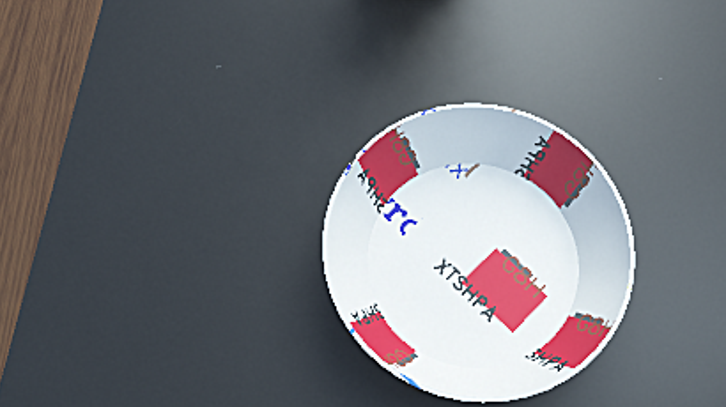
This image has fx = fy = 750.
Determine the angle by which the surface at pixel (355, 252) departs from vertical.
32 deg.

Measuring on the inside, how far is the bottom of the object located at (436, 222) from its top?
2.8 cm.

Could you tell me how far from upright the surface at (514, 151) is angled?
32 deg.

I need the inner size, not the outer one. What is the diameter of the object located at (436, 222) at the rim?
13.0 cm.

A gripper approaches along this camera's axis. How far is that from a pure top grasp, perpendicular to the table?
22 deg.

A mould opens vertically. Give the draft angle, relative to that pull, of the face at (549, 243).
90 deg.

